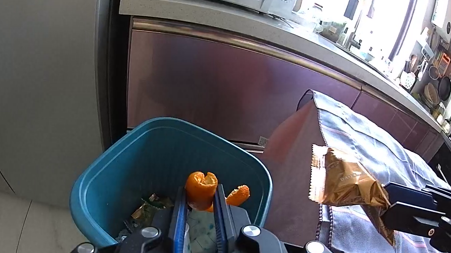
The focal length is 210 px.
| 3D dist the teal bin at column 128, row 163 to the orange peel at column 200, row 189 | 19 centimetres. |
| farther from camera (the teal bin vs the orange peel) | The teal bin. |
